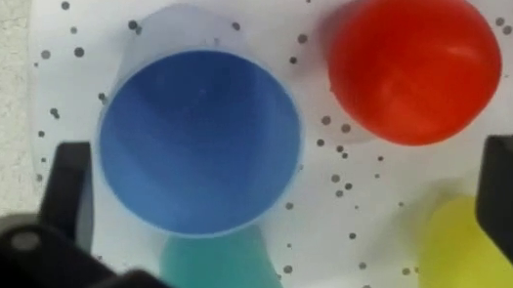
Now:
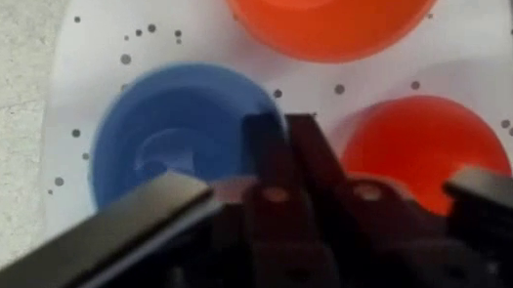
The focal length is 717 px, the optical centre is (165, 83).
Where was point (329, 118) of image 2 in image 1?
[324, 4]
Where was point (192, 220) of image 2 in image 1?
on the gripper
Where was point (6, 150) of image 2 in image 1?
out of view
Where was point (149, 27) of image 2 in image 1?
out of view
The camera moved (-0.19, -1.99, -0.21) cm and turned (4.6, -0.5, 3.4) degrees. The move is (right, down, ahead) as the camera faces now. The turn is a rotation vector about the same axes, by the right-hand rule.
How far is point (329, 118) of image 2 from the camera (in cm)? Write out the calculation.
In image 1: (324, 4)
Lens distortion: small
With the camera's turn undone = (324, 4) rotated by (-4.6, 0.5, -3.4) degrees = (326, 52)
Parallax in y = 52 − 118 = -66 px
Pixels from centre = 52 − 83 = -31 px
Depth = (focal length × move down − pixels from centre × move ahead) ÷ parallax = (717 × (-1.99) − (-31) × (-0.21)) ÷ (-66) = (-1426.83 − 6.51) ÷ (-66) = -1433.34 ÷ (-66) = 21.7 cm
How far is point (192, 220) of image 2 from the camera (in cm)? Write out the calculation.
In image 1: it moves with the camera, so can't triangulate
Estimated depth ≈ 11.6 cm
